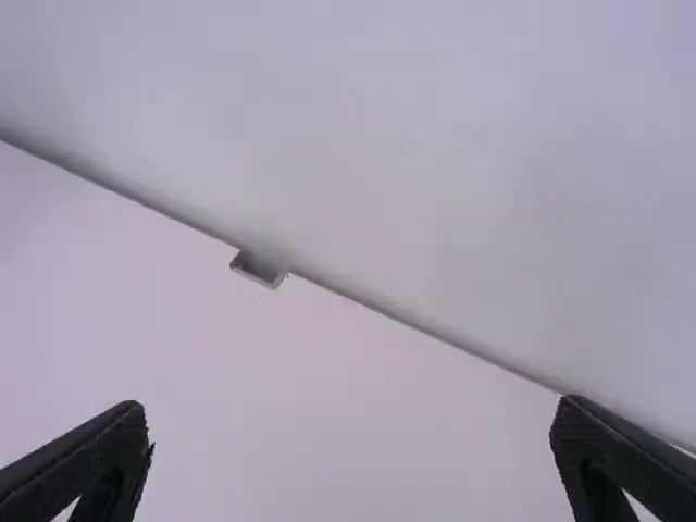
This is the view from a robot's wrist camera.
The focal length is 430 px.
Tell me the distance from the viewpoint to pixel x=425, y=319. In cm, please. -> 50.8
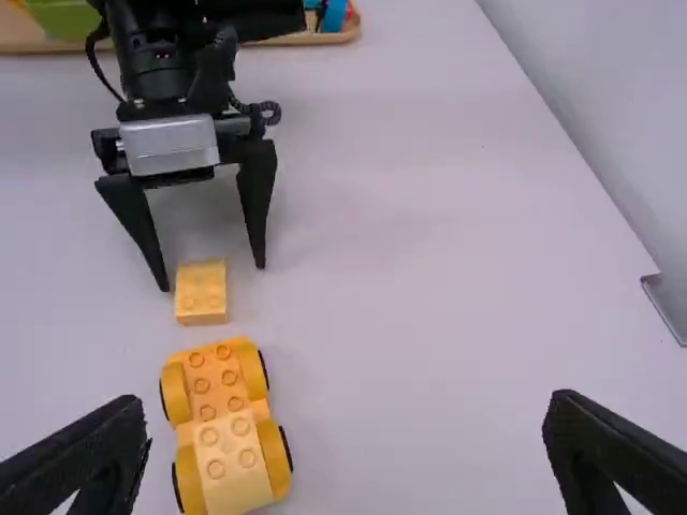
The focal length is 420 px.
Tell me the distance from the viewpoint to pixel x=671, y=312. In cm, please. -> 35.8
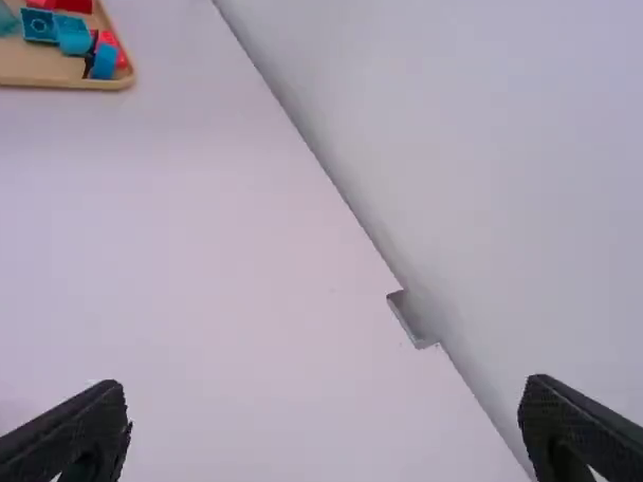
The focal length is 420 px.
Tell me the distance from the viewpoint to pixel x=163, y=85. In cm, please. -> 51.6
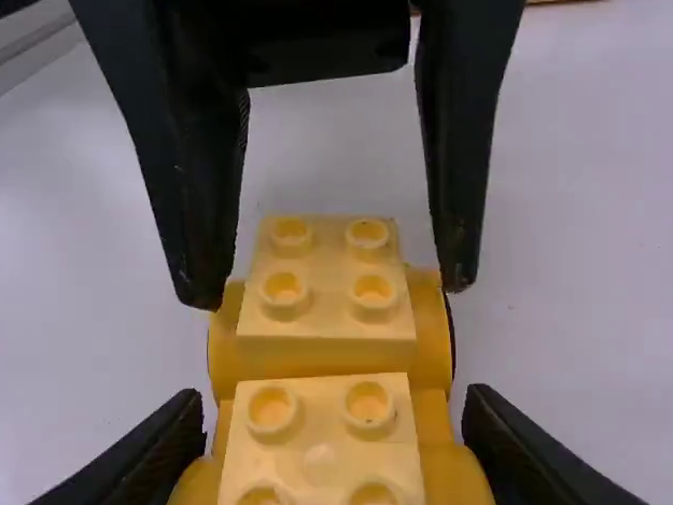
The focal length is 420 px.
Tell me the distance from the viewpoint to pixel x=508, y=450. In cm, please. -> 7.0
